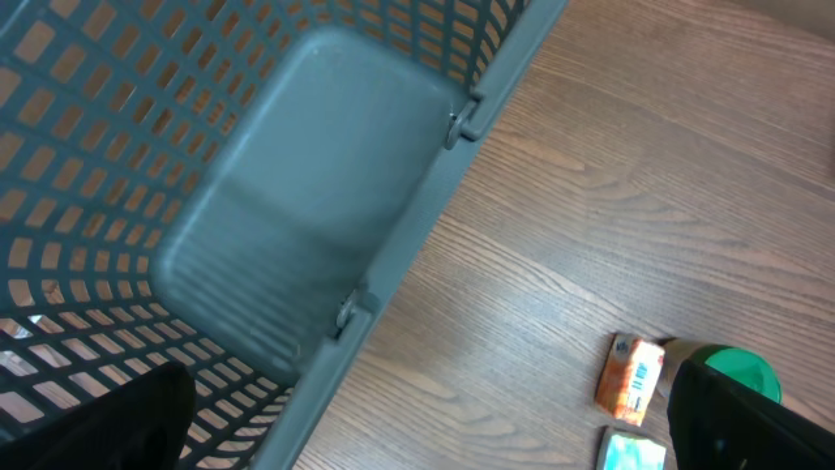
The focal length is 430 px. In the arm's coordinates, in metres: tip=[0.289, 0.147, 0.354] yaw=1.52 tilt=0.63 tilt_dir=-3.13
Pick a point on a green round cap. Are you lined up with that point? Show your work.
Green round cap: pixel (737, 363)
Where the gripper would land if lowered straight down: (433, 326)
Offset right in the image ≈ 0.255 m
Offset up in the image ≈ -0.025 m
Image right, in the arm's axes = (cos(yaw), sin(yaw)) = (cos(1.52), sin(1.52)) = (0.051, 0.999)
Image up, in the arm's axes = (-sin(yaw), cos(yaw)) = (-0.999, 0.051)
Move = offset right × image right + offset up × image up = 0.255 × (0.051, 0.999) + (-0.025) × (-0.999, 0.051) = (0.038, 0.253) m
Target = tip + move = (0.289, 0.147) + (0.038, 0.253) = (0.327, 0.400) m
Distance to move = √(0.038² + 0.253²) = 0.256 m
Lined up (within 0.02 m)? 0.256 ≥ 0.02, so no
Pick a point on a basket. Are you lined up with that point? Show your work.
Basket: pixel (242, 137)
Where the gripper would land if lowered straight down: (433, 326)
Offset right in the image ≈ -0.211 m
Offset up in the image ≈ 0.202 m
Image right, in the arm's axes = (cos(yaw), sin(yaw)) = (cos(1.52), sin(1.52)) = (0.051, 0.999)
Image up, in the arm's axes = (-sin(yaw), cos(yaw)) = (-0.999, 0.051)
Move = offset right × image right + offset up × image up = -0.211 × (0.051, 0.999) + 0.202 × (-0.999, 0.051) = (-0.213, -0.200) m
Target = tip + move = (0.289, 0.147) + (-0.213, -0.200) = (0.076, -0.053) m
Distance to move = √((-0.213)² + (-0.200)²) = 0.292 m
Lined up (within 0.02 m)? 0.292 ≥ 0.02, so no
